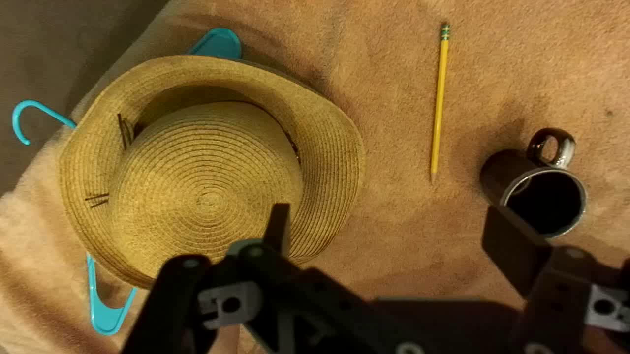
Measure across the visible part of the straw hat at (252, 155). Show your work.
Actual size ≈ 32.3 cm
Edge pixels: (61, 187), (360, 138)
Apparent size = √((360 - 61)² + (187 - 138)²) = 303 px
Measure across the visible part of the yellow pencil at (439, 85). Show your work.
Actual size ≈ 17.1 cm
Edge pixels: (432, 183), (445, 23)
Apparent size = √((445 - 432)² + (183 - 23)²) = 161 px
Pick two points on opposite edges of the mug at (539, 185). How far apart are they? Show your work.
Actual size ≈ 8.9 cm
Edge pixels: (521, 151), (565, 233)
Apparent size = √((565 - 521)² + (233 - 151)²) = 93 px
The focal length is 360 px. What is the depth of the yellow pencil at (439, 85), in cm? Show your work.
Depth = focal length · actual size / apparent size = 360 · 17.1 / 161 = 38.2 cm
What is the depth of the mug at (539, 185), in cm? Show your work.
Depth = focal length · actual size / apparent size = 360 · 8.9 / 93 = 34.5 cm
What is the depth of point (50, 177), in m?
0.474
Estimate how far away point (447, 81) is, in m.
0.380
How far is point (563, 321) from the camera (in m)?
0.079
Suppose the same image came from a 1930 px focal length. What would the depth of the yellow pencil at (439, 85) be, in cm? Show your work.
Depth = focal length · actual size / apparent size = 1930 · 17.1 / 161 = 205.0 cm
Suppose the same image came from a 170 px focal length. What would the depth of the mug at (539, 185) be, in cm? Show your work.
Depth = focal length · actual size / apparent size = 170 · 8.9 / 93 = 16.3 cm
